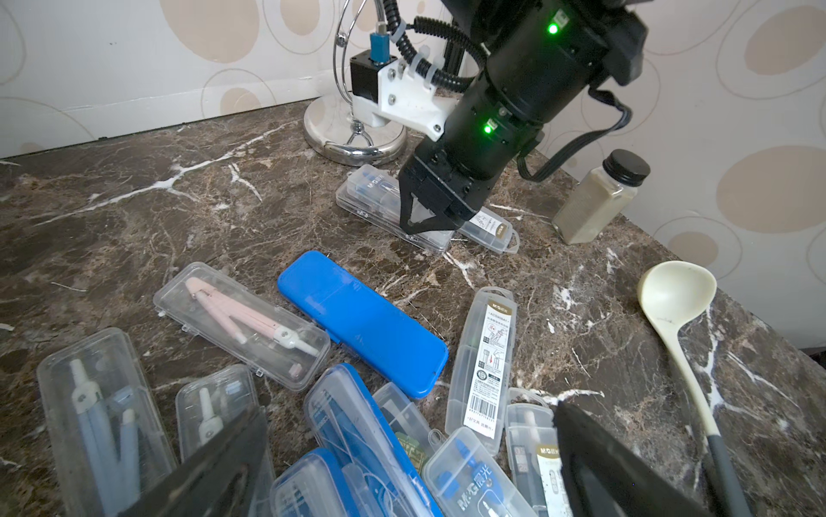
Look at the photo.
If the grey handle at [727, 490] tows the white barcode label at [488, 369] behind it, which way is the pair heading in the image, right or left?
right
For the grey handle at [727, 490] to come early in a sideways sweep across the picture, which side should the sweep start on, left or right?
right
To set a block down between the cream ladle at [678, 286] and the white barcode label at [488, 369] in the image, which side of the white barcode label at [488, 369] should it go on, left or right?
right
